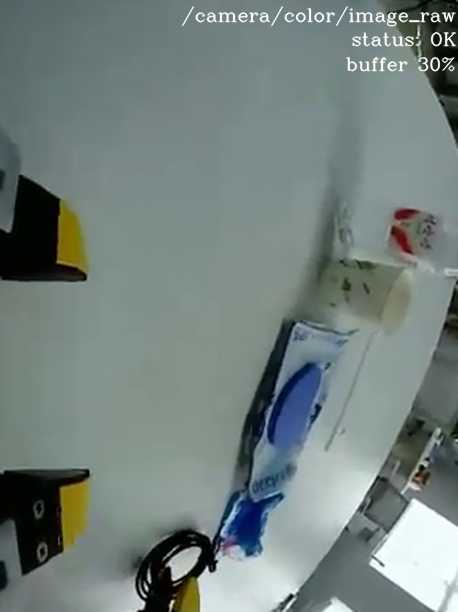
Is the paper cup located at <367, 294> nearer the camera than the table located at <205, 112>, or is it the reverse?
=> The table.
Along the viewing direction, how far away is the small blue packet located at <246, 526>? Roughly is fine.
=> 14 inches.
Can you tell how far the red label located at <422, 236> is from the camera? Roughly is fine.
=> 9 inches.
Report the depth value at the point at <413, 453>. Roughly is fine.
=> 107 inches.
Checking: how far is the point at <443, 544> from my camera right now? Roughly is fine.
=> 91 inches.
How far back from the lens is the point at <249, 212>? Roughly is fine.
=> 9 inches.
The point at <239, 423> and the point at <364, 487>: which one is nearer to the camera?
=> The point at <239, 423>.
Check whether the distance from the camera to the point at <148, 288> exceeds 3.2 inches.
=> Yes.
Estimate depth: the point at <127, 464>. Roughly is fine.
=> 9 inches.
